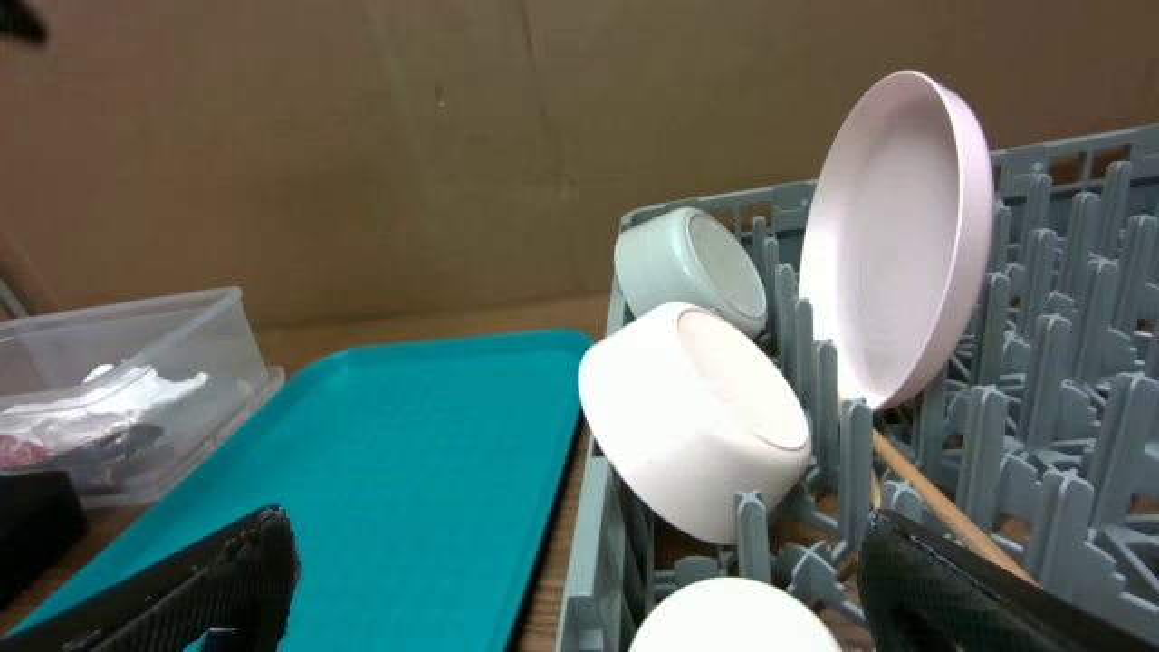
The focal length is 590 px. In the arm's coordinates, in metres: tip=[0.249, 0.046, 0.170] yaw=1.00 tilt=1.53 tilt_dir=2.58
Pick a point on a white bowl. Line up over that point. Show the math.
White bowl: at (698, 426)
Where the gripper would land: below the picture
Offset right in the picture: about 0.034 m
Offset up in the picture: about 0.119 m
Picture right, in the arm's axes = (cos(yaw), sin(yaw)) = (cos(1.00), sin(1.00)) = (0.540, 0.841)
Picture up, in the arm's axes = (-sin(yaw), cos(yaw)) = (-0.841, 0.540)
Move = offset right * picture right + offset up * picture up = 0.034 * (0.540, 0.841) + 0.119 * (-0.841, 0.540) = (-0.082, 0.093) m
New position = tip + move = (0.249, 0.046) + (-0.082, 0.093) = (0.167, 0.139) m
Distance to move = sqrt((-0.082)^2 + 0.093^2) = 0.124 m
Lined up to begin with (within 0.02 m)? 0.124 >= 0.02, so no
